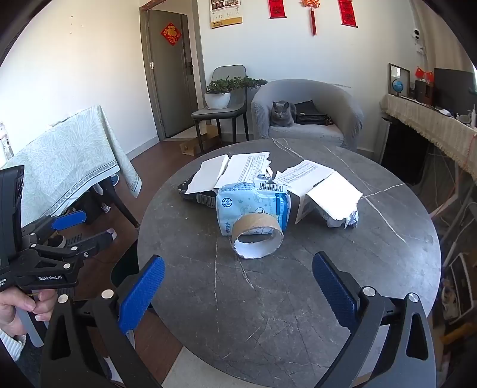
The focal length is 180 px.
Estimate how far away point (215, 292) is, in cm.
15.5
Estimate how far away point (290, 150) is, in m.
0.387
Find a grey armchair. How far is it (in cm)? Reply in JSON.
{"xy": [330, 98], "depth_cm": 108.8}
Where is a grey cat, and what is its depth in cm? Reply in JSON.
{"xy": [283, 112], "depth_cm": 96.5}
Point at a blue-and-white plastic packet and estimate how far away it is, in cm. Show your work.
Position in the image: (239, 200)
Endpoints: (216, 210), (290, 204)
Span in pixels = √((290 - 216)² + (210 - 204)²) = 74 px
Actual span ≈ 7.7 cm
Distance from the camera = focal length · actual span / span in pixels = 180 · 7.7 / 74 = 18.7 cm
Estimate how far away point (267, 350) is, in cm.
10.7
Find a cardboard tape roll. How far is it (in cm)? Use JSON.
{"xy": [249, 224], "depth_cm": 15.7}
